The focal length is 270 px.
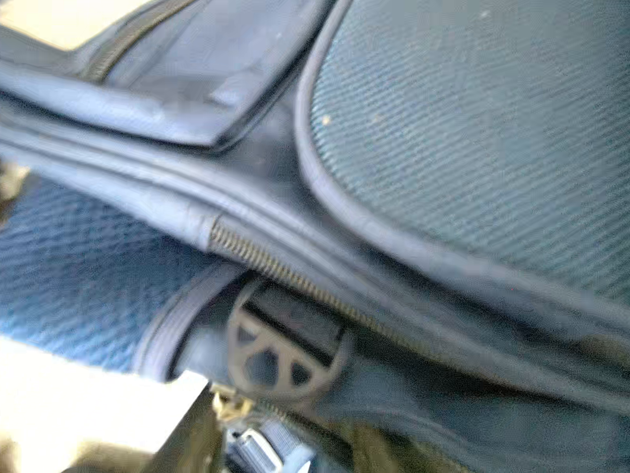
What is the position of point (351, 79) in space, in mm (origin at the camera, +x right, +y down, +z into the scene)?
(10, -41, 76)

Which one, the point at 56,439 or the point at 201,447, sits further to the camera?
the point at 56,439

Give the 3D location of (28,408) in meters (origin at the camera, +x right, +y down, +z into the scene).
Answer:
(-0.286, 0.161, 0.236)

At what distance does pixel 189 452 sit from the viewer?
5.8 cm

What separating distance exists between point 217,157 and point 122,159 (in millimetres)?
23

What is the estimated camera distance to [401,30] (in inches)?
3.11

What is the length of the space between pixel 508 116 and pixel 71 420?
1.212 ft

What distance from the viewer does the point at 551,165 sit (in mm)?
67

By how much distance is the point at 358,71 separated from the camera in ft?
0.251

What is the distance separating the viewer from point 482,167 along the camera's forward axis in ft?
0.219

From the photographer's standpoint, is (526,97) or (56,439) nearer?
(526,97)

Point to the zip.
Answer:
[293, 278]

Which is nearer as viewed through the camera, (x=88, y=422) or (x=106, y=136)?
(x=106, y=136)

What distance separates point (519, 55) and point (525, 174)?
0.032m

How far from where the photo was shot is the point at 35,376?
0.238 m

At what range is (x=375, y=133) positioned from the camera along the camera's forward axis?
0.069m

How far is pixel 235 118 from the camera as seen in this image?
7.0 centimetres

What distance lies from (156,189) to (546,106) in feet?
0.324
